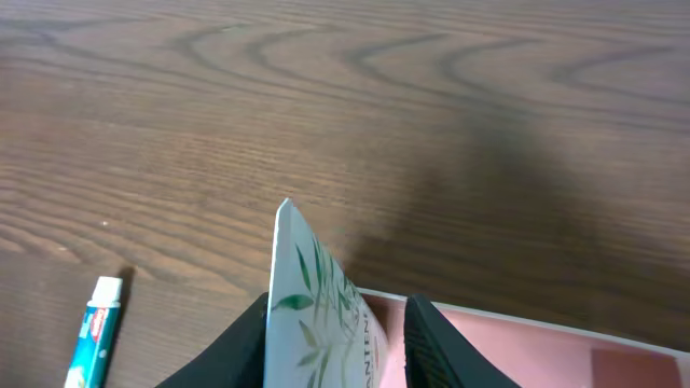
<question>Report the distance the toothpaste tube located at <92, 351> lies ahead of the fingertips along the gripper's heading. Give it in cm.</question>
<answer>The fingertips would draw level with the toothpaste tube located at <92, 351> after a forward move of 11.4 centimetres.</answer>
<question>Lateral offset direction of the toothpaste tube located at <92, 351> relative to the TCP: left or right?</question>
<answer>To center on the toothpaste tube located at <92, 351>, the arm must translate left.</answer>
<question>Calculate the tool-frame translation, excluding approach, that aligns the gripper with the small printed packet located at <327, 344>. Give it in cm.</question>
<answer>Getting the TCP in line with the small printed packet located at <327, 344> takes 0.4 centimetres to the left and 0.7 centimetres down.</answer>
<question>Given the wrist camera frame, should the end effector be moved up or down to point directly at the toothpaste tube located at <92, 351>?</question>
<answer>Judging by the wrist camera, the tool tip reaches alignment with the toothpaste tube located at <92, 351> by moving down.</answer>
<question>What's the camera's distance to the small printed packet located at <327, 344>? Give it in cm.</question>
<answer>Along the camera's viewing axis, the small printed packet located at <327, 344> is 9.6 centimetres out.</answer>
